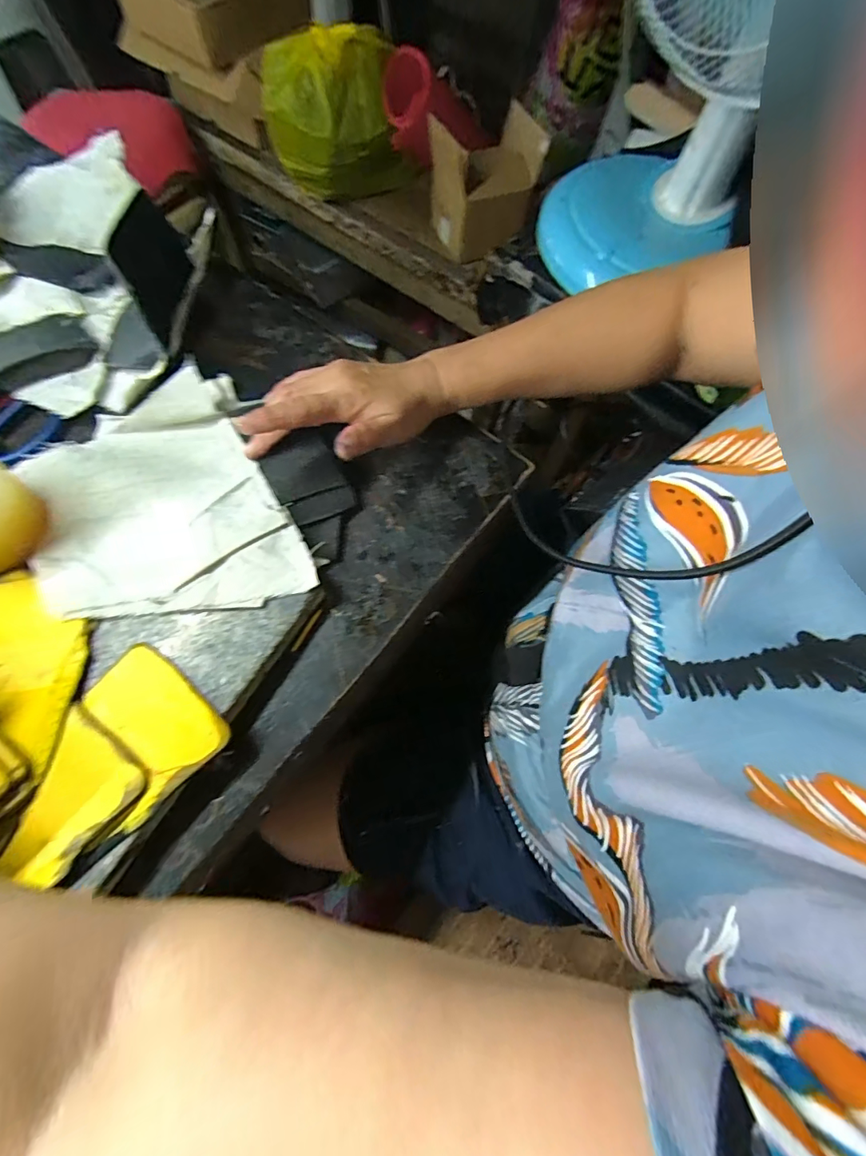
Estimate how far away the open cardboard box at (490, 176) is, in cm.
81.6
